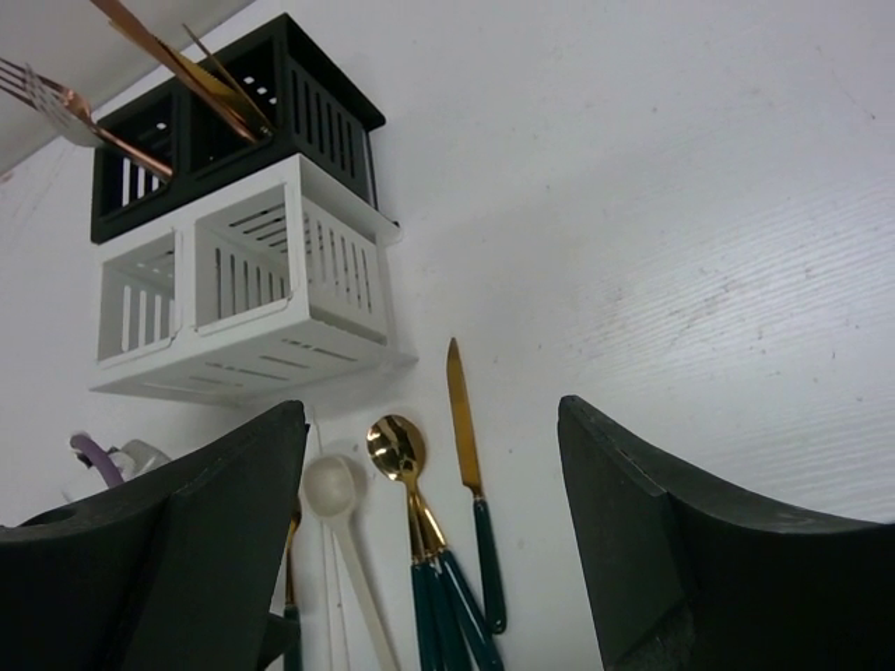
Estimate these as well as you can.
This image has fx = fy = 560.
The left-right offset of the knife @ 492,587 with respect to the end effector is 0.033 meters to the right.
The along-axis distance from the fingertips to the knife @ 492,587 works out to 0.024 meters.
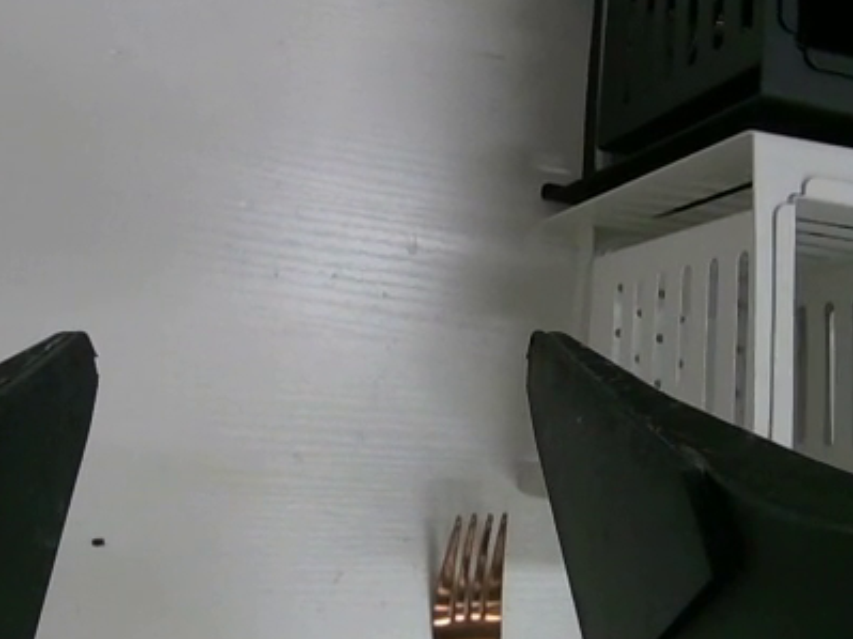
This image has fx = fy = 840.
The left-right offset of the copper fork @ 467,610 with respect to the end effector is 0.054 meters to the right.
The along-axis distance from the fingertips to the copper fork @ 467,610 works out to 0.012 meters.
